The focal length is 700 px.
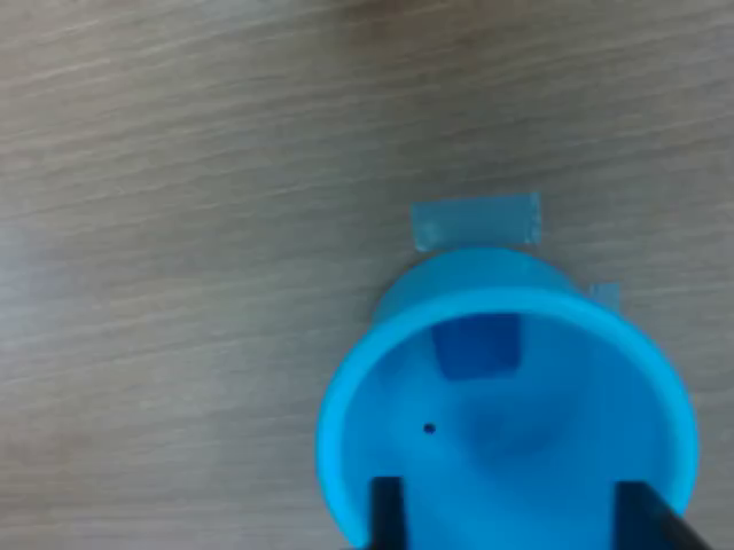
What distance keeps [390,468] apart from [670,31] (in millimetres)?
166

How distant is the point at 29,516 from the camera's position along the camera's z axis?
299mm

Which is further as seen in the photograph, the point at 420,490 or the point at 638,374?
the point at 420,490

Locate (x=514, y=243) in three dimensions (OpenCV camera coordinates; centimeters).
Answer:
(5.2, -1.2, 24.5)

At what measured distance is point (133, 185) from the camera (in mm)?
251

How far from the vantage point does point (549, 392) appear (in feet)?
0.841

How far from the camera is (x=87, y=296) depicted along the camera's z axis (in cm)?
26.5

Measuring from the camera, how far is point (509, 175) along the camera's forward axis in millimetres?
238

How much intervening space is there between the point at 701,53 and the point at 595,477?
0.137 meters

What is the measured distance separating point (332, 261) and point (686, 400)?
125mm

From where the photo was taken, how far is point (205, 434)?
11.00 inches

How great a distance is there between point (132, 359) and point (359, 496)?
4.54 inches

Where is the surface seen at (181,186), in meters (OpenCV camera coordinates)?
(-0.065, -0.032, 0.249)

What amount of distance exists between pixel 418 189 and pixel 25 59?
0.141 m

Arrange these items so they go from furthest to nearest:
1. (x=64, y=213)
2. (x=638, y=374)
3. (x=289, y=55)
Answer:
(x=64, y=213) > (x=289, y=55) > (x=638, y=374)

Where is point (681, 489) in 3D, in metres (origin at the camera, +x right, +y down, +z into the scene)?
(0.082, 0.056, 0.185)

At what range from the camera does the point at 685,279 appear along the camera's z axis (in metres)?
0.244

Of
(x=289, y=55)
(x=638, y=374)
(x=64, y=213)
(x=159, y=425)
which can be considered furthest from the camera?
(x=159, y=425)

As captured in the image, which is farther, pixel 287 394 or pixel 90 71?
pixel 287 394

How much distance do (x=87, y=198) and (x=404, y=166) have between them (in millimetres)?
114

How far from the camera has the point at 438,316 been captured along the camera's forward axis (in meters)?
0.179

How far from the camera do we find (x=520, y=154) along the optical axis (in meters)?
0.236

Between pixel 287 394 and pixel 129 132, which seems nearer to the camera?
pixel 129 132
